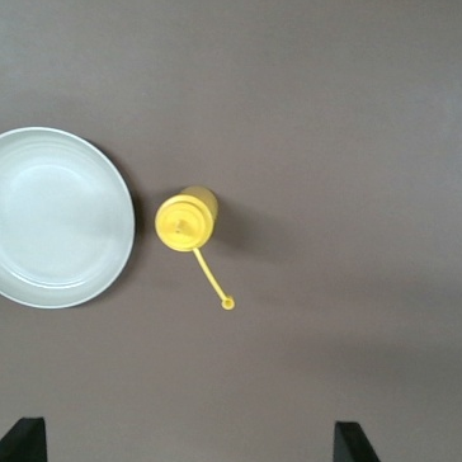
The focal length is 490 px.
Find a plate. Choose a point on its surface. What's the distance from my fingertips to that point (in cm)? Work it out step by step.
Where the fingertips would meet: at (194, 432), depth ~ 16.4 cm
Plate: at (43, 222), depth ~ 54.8 cm
Ahead = object depth - fingertip depth = 54.8 - 16.4 = 38.4 cm
Right of the fingertips ~ -19.3 cm
Down from the fingertips ~ -9.4 cm
Distance = sqrt(ahead**2 + right**2 + down**2) = sqrt(38.4**2 + (-19.3)**2 + (-9.4)**2) = 44.0 cm
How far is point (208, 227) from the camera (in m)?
0.414
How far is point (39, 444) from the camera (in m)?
0.145
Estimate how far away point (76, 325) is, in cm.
57.8
